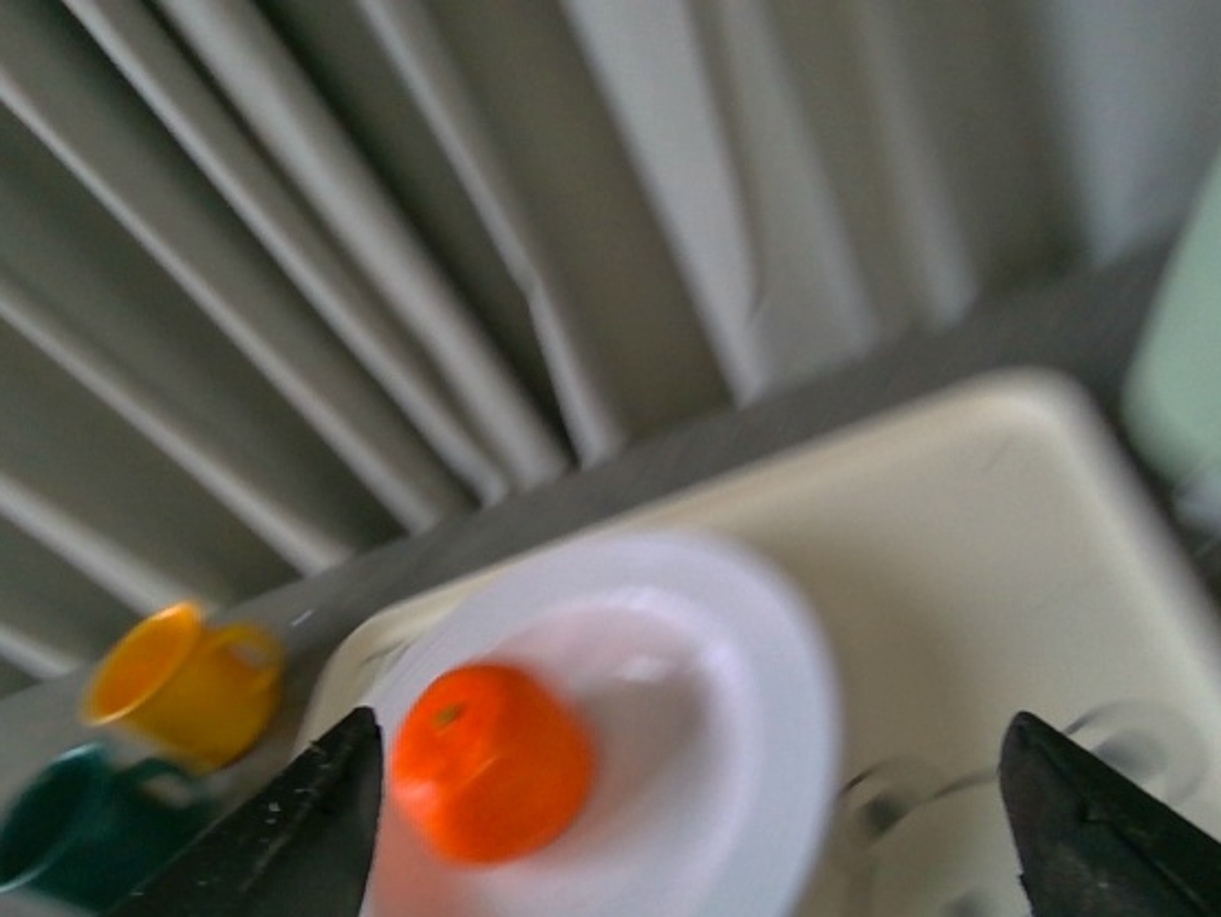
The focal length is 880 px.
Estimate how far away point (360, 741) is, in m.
0.091
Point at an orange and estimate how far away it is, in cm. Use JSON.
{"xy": [492, 754], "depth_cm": 29.6}
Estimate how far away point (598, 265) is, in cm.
42.3
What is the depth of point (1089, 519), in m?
0.298
